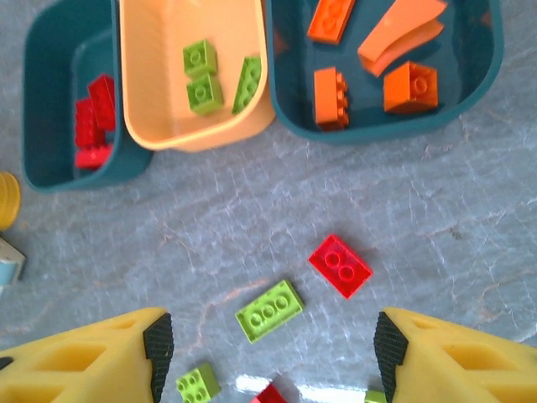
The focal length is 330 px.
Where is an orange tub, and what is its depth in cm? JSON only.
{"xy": [157, 28], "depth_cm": 39.5}
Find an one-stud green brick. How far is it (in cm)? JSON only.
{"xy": [198, 54], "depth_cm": 36.3}
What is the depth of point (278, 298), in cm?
30.9
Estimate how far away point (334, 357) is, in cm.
29.2
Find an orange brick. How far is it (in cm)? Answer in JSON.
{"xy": [329, 81], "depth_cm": 28.5}
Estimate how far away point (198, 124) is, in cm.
37.5
